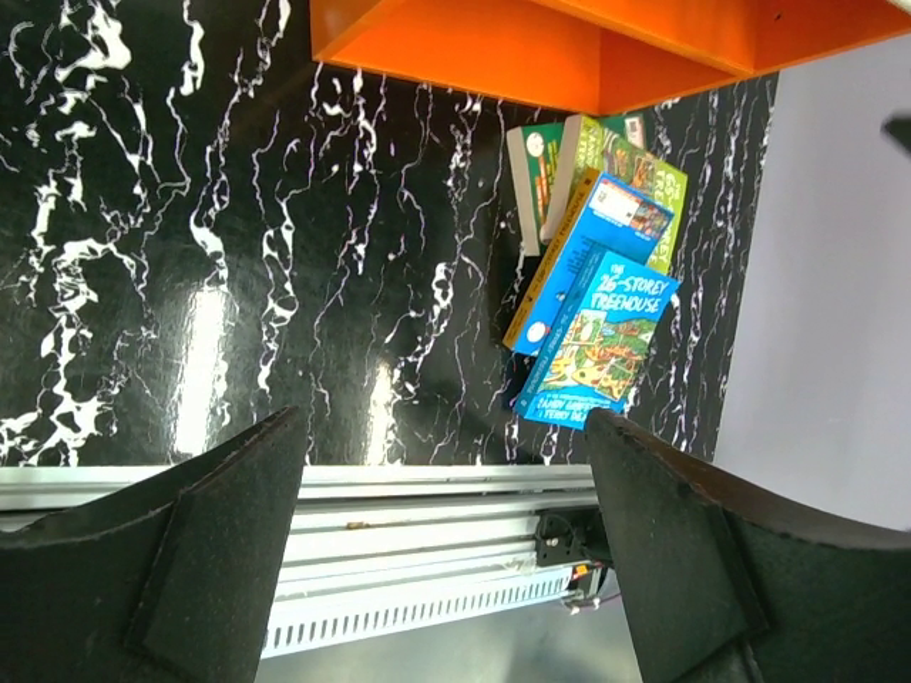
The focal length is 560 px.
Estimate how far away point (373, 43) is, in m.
0.466
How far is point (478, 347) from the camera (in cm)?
58.1
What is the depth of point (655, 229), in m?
0.601
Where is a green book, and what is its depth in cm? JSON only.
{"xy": [590, 143], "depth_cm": 57.4}
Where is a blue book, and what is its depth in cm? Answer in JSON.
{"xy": [592, 355], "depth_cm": 61.1}
